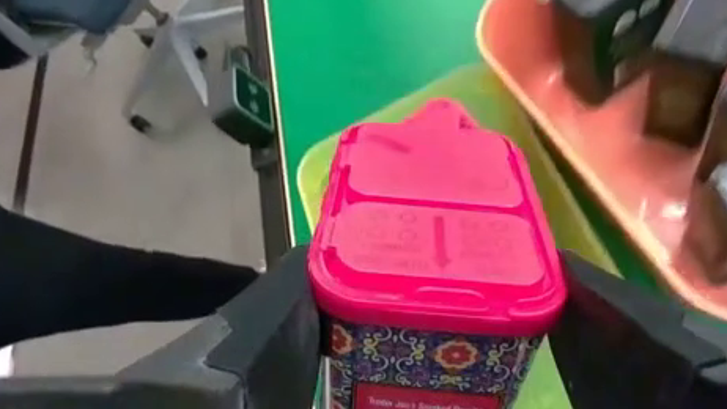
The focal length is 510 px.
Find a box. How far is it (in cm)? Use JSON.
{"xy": [436, 280], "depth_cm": 8.8}
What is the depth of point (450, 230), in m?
0.097
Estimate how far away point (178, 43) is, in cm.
172.8
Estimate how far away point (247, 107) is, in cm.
37.6
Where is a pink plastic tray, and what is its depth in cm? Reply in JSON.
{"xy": [636, 170], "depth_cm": 28.7}
